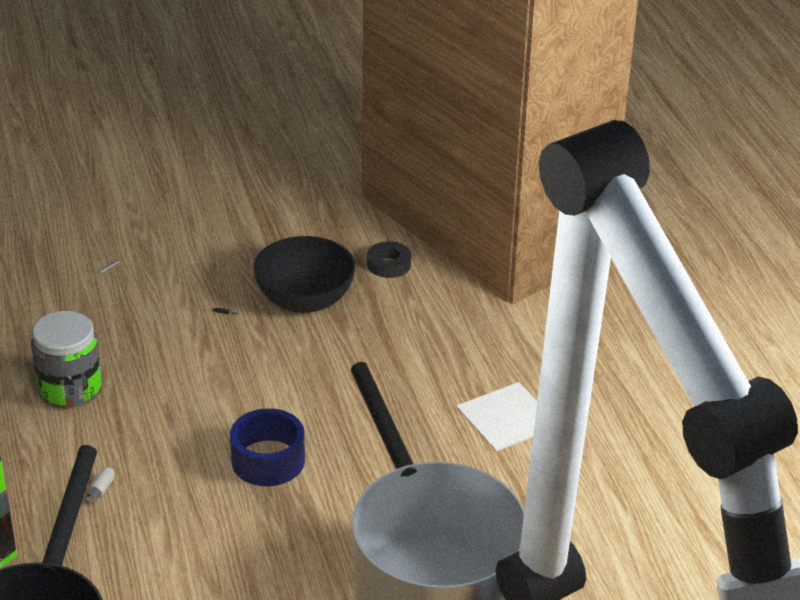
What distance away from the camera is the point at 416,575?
2.09 metres

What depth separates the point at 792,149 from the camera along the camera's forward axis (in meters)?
2.84

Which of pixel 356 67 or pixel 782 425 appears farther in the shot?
pixel 356 67

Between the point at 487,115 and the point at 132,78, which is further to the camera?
the point at 132,78

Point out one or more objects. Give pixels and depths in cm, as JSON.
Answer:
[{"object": "jar", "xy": [66, 359], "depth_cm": 226.2}]

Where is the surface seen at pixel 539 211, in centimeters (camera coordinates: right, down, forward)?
(19.3, -12.2, 244.0)

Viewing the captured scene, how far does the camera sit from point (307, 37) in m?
3.10

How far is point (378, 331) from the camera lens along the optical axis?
2456 millimetres

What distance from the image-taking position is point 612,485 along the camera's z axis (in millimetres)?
2221

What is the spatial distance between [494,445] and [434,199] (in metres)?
0.45

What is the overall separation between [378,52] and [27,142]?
64.4cm

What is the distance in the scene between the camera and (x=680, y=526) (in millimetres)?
2166

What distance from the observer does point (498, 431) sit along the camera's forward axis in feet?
7.52

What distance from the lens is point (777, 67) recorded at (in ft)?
10.00

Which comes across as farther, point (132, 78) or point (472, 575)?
point (132, 78)

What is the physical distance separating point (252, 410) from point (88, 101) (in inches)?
32.63

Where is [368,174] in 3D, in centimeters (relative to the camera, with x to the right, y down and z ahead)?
(-4.8, -19.0, 267.4)

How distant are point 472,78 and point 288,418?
20.67 inches
